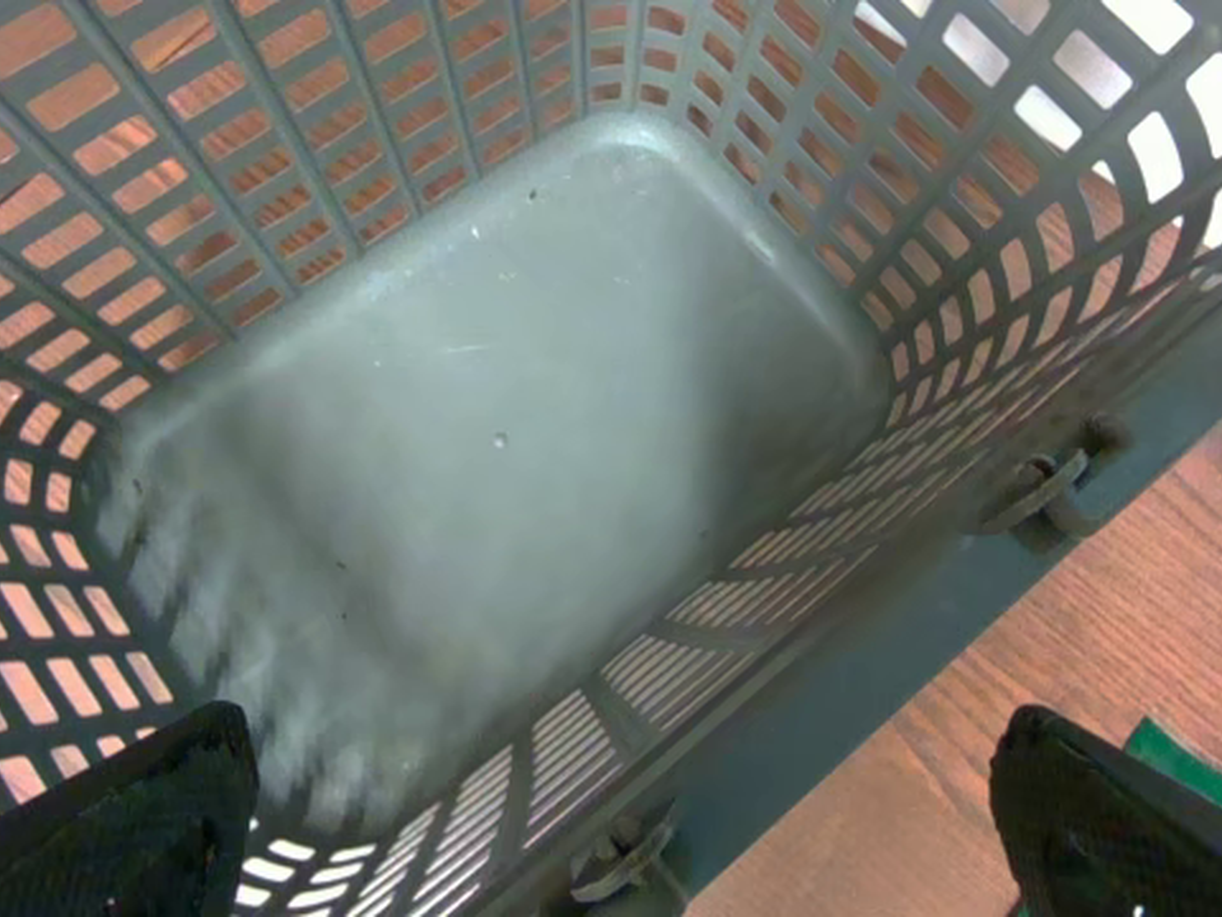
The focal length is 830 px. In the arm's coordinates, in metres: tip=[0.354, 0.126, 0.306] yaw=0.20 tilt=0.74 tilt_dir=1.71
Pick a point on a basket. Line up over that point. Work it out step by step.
Basket: at (487, 434)
Spot straight below the gripper: (574, 715)
Gap right in the picture ≈ -0.045 m
Gap up in the picture ≈ 0.131 m
Picture right, in the arm's axes = (cos(yaw), sin(yaw)) = (cos(0.20), sin(0.20)) = (0.980, 0.199)
Picture up, in the arm's axes = (-sin(yaw), cos(yaw)) = (-0.199, 0.980)
Move = gap right * picture right + gap up * picture up = -0.045 * (0.980, 0.199) + 0.131 * (-0.199, 0.980) = (-0.070, 0.119) m
New position = tip + move = (0.354, 0.126) + (-0.070, 0.119) = (0.284, 0.245) m
Distance to move = sqrt((-0.070)^2 + 0.119^2) = 0.138 m
Lined up before moving (within 0.02 m)? 0.138 >= 0.02, so no
